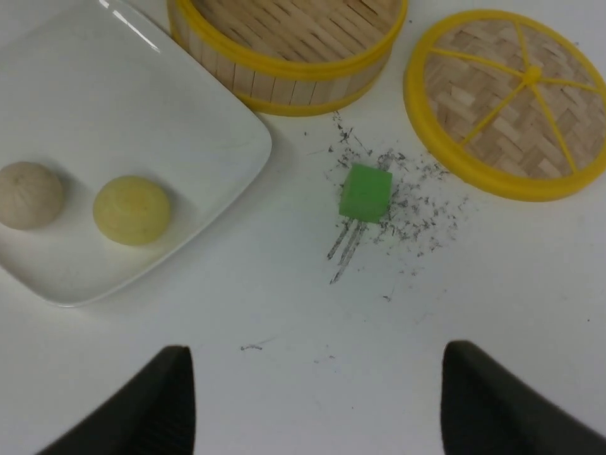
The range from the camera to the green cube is 44.7 cm.
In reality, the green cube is 3.7 cm wide.
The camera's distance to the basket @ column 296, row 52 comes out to 45.0 cm.
